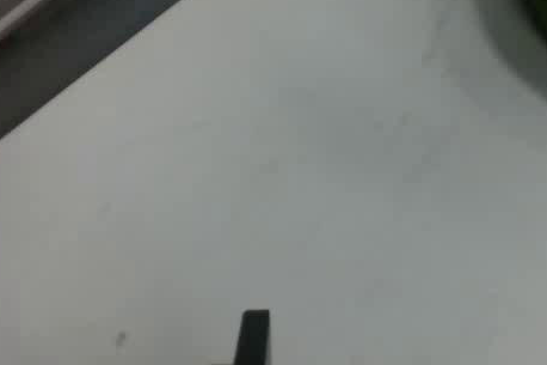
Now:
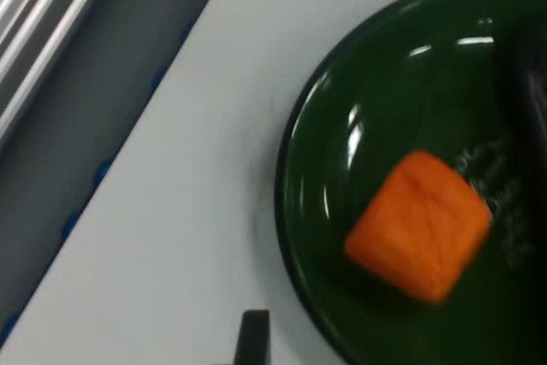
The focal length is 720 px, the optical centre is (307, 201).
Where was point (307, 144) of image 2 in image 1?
out of view
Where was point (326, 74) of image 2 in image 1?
out of view
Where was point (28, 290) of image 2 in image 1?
out of view
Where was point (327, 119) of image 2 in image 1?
out of view
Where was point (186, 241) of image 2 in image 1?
out of view
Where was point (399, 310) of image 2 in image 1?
out of view
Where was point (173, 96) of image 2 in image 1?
out of view
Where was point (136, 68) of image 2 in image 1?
out of view
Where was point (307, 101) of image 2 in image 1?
out of view
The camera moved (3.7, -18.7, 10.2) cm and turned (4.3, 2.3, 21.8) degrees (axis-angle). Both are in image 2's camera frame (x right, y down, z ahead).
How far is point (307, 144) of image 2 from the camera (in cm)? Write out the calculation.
Match in image 1: out of view, so can't triangulate
Estimated depth ≈ 35.1 cm
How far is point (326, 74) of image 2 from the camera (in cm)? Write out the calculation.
Match in image 1: out of view, so can't triangulate
Estimated depth ≈ 35.2 cm
